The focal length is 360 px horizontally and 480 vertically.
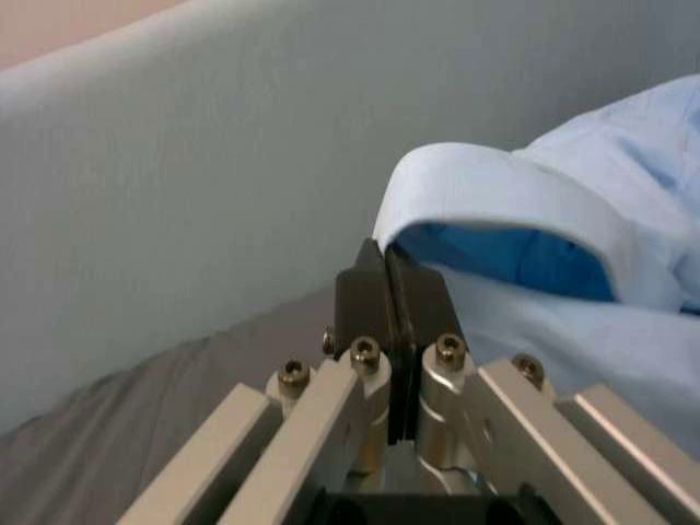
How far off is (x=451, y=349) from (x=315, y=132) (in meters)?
0.505

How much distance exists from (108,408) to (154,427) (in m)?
0.115

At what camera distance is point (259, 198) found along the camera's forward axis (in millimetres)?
573

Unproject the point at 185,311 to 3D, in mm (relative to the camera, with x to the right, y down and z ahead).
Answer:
(-275, 59, 599)

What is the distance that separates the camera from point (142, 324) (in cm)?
59.0

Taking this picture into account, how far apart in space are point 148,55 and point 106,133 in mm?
104

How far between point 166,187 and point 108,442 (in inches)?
10.85

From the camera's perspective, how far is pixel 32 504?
40.7 cm

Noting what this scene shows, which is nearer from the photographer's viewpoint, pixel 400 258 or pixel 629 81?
pixel 400 258

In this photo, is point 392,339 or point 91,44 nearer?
point 392,339

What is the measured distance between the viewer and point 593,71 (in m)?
0.632

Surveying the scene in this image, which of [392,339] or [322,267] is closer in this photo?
[392,339]

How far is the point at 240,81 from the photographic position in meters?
0.521

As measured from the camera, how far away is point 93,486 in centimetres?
39.7

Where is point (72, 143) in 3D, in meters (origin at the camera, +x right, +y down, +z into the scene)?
(-0.390, -0.129, 0.498)

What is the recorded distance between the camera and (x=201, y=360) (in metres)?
0.517

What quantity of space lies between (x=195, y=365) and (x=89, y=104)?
12.33 inches

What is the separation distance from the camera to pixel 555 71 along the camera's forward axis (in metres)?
0.616

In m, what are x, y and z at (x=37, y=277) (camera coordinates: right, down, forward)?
(-0.471, 0.014, 0.533)

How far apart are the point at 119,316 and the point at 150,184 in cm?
17.8

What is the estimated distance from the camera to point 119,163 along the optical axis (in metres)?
0.517
